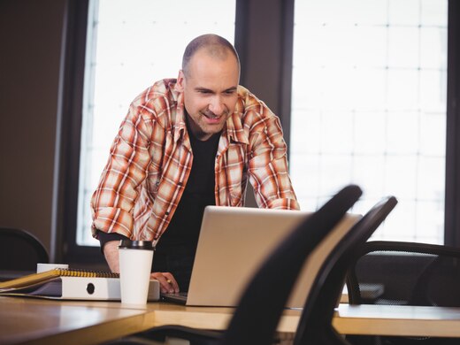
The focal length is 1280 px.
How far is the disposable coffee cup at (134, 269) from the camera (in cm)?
282.2
